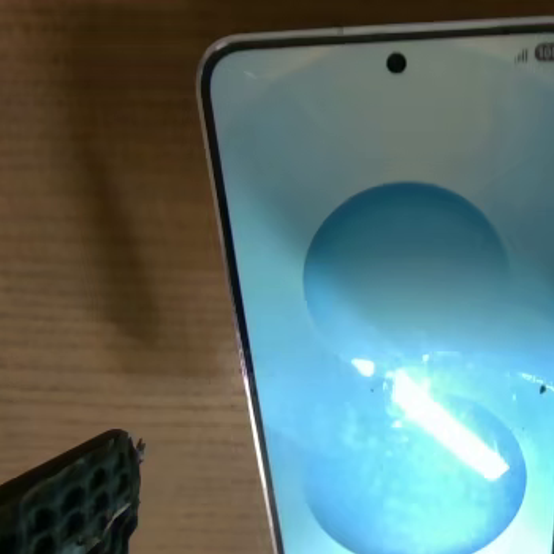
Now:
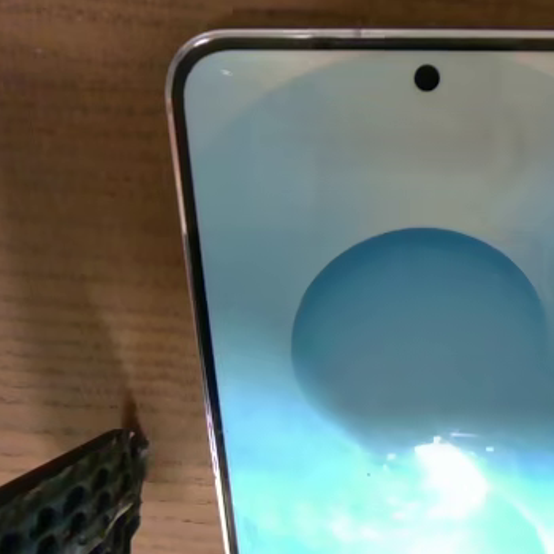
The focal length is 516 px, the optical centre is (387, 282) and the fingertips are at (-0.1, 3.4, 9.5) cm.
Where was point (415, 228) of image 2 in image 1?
[396, 182]
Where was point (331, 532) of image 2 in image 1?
[345, 443]
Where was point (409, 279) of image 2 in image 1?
[393, 225]
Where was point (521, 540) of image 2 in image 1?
[502, 442]
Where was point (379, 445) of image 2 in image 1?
[378, 366]
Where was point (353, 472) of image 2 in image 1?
[359, 389]
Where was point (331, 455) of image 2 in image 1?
[341, 376]
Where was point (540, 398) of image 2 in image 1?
[506, 321]
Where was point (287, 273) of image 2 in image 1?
[297, 224]
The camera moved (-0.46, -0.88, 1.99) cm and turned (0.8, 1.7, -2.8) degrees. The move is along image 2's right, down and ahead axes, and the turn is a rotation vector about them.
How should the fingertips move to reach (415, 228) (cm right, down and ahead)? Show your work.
Same point in image 1: (396, 182)
Lens distortion: small
Without the rotation = (396, 182) rotated by (-0.8, -1.7, 2.8) degrees = (385, 190)
Disparity in y = 190 - 228 = -38 px
Pixels from centre = 190 - 282 = -92 px
Depth = (focal length * move down - pixels from centre * move ahead) / disparity = (516 * (-0.88) - (-92) * 1.99) / (-38) = (-454.08 - (-183.08)) / (-38) = -271 / (-38) = 7.1 cm
Right of the camera = (x - centre x) * depth / focal length = (415 - 387) * 7.1 / 516 = 0.4 cm
Down from the camera = (y - centre y) * depth / focal length = (228 - 282) * 7.1 / 516 = -0.7 cm
Offset = (right, down, depth) - fingertips = (0.4, -0.7, 7.1) - (-0.1, 3.4, 9.5) = (0.5, -4.1, -2.4) cm
Between the fingers? no
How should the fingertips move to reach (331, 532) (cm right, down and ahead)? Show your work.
Same point in image 1: (345, 443)
Lens distortion: small
Without the rotation = (345, 443) rotated by (-0.8, -1.7, 2.8) degrees = (321, 449)
Disparity in y = 449 - 532 = -83 px
Pixels from centre = 449 - 282 = 167 px
Depth = (focal length * move down - pixels from centre * move ahead) / disparity = (516 * (-0.88) - 167 * 1.99) / (-83) = (-454.08 - 332.33) / (-83) = -786.41 / (-83) = 9.5 cm
Right of the camera = (x - centre x) * depth / focal length = (331 - 387) * 9.5 / 516 = -1.0 cm
Down from the camera = (y - centre y) * depth / focal length = (532 - 282) * 9.5 / 516 = 4.6 cm
Offset = (right, down, depth) - fingertips = (-1.0, 4.6, 9.5) - (-0.1, 3.4, 9.5) = (-0.9, 1.2, 0.0) cm
Between the fingers? maybe
